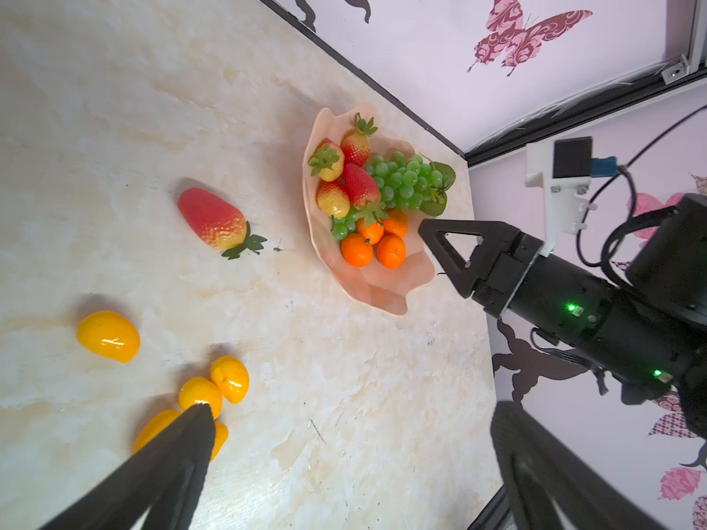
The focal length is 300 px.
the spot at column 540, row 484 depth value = 7.4 centimetres
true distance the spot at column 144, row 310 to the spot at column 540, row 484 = 25.9 centimetres
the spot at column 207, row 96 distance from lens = 28.7 centimetres
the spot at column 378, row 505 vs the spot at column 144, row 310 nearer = the spot at column 144, row 310
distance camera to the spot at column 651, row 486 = 57.1 centimetres
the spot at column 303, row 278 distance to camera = 34.4 centimetres
